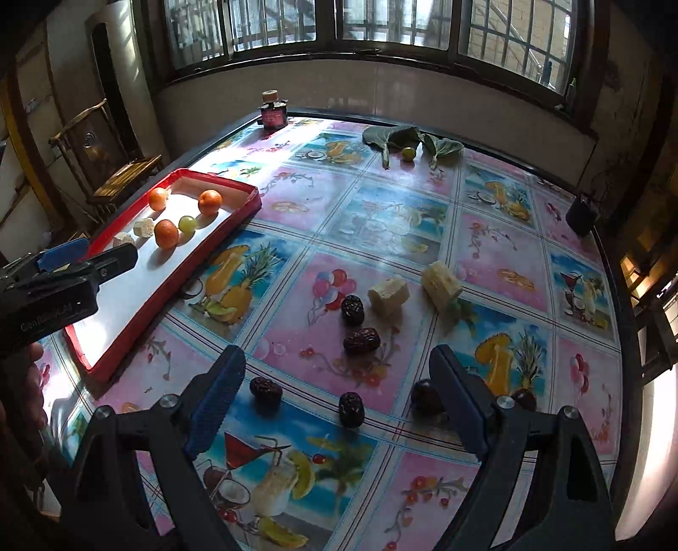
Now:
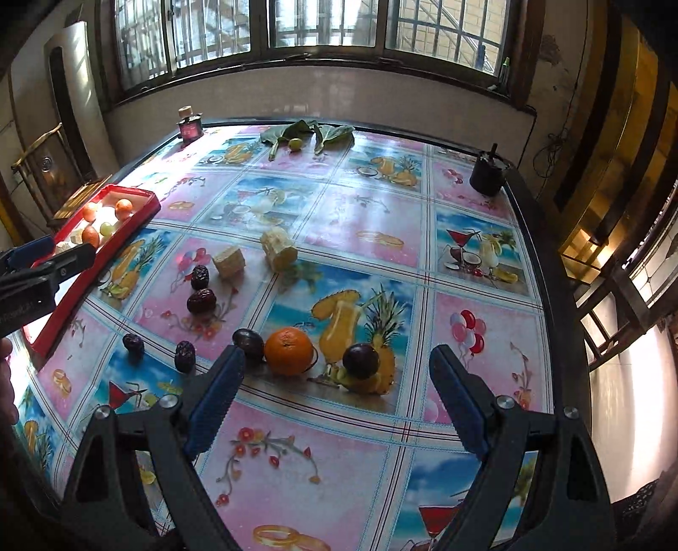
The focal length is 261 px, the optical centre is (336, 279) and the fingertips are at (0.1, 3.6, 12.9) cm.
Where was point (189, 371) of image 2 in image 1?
[358, 425]
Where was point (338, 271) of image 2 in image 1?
[491, 313]
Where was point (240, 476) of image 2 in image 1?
[411, 522]
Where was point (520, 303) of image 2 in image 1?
[609, 348]
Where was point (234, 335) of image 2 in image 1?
[417, 386]
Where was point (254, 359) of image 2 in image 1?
[434, 409]
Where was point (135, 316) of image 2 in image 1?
[257, 350]
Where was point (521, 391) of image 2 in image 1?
[605, 424]
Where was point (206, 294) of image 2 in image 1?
[372, 335]
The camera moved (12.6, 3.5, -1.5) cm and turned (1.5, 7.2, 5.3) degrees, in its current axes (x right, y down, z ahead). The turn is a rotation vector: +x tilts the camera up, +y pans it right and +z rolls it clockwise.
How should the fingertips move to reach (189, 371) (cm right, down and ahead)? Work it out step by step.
Match in image 1: (358, 425)
Lens distortion: too large to triangulate
Depth ≈ 18.3 cm
Right of the camera ≈ -12.2 cm
Down from the camera ≈ 7.7 cm
From the fingertips = (right, down, depth) − fingertips = (-12.2, 7.7, 18.3) − (0.1, 3.6, 12.9) = (-12.3, 4.1, 5.4) cm
Between the fingers? no
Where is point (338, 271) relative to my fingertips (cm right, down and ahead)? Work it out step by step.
Match in image 1: (491, 313)
Lens distortion: too large to triangulate
Depth ≈ 25.9 cm
Right of the camera = (x − centre x) × depth ÷ focal length = (338 − 336) × 25.9 ÷ 261 = 0.2 cm
Down from the camera = (y − centre y) × depth ÷ focal length = (271 − 279) × 25.9 ÷ 261 = -0.8 cm
From the fingertips = (right, down, depth) − fingertips = (0.2, -0.8, 25.9) − (0.1, 3.6, 12.9) = (0.1, -4.4, 13.0) cm
Between the fingers? no
